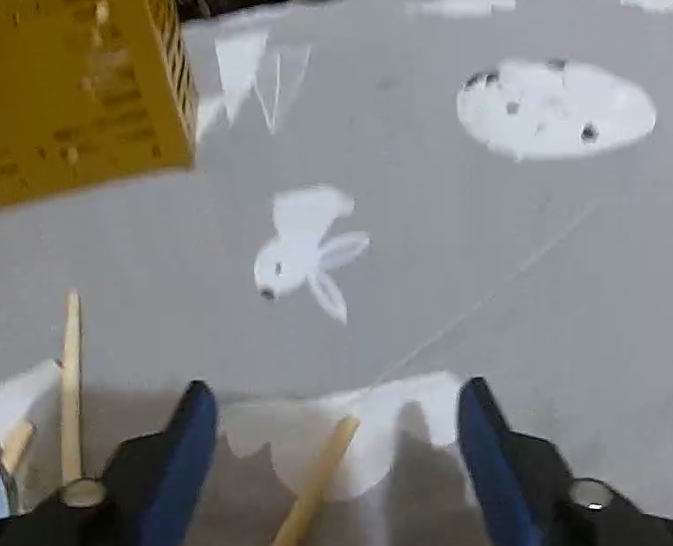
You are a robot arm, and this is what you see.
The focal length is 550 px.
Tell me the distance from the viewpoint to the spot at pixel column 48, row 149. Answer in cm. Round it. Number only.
23

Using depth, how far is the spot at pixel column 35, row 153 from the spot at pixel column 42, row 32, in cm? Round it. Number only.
6

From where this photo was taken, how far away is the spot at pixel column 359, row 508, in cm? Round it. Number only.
14

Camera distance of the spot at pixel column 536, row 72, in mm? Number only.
280

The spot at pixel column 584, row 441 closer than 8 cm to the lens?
no

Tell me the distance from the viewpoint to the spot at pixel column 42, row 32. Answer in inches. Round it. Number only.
7

